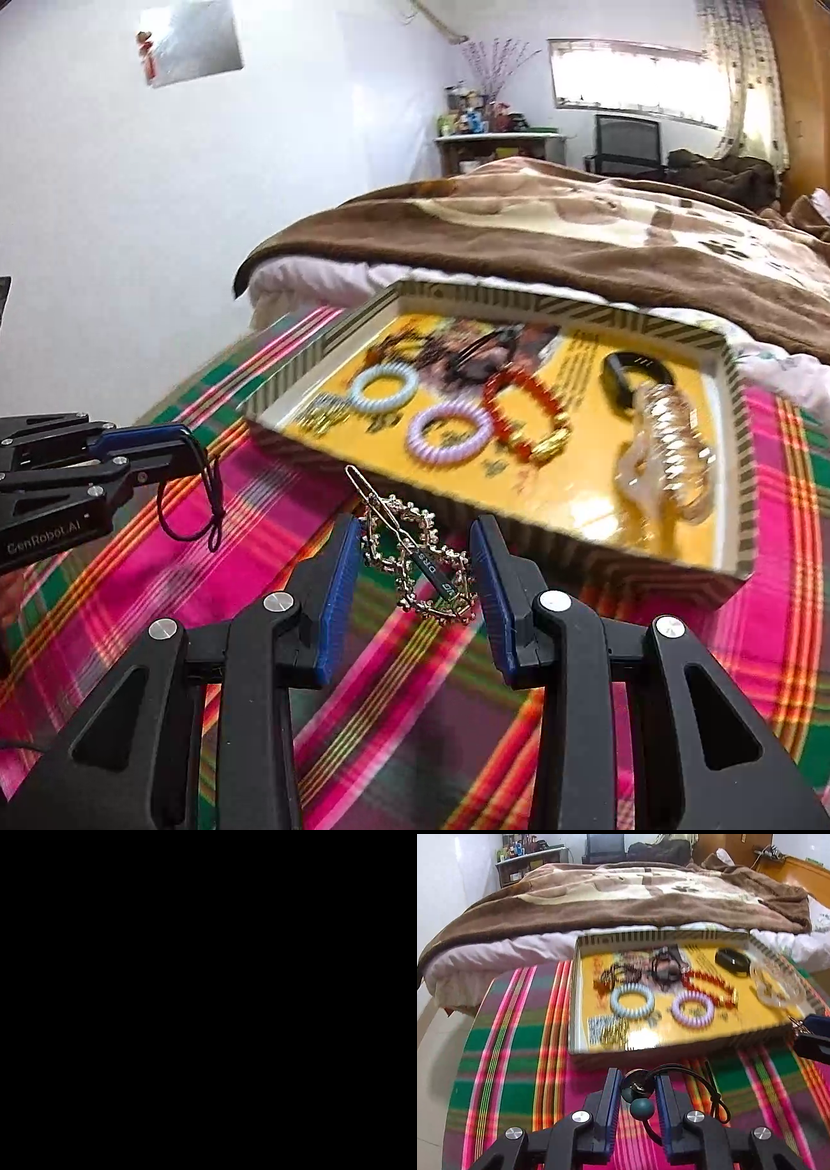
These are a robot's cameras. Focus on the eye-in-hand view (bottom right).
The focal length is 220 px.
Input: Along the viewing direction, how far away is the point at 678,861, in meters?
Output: 1.990 meters.
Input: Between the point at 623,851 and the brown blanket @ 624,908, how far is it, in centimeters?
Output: 203.4 centimeters.
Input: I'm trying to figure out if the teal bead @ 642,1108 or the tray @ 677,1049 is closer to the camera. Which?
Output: The teal bead.
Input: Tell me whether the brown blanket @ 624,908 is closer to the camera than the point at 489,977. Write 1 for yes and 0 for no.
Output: 0
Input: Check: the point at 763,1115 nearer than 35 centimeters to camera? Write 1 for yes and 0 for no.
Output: 1
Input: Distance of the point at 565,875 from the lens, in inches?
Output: 37.7 inches.
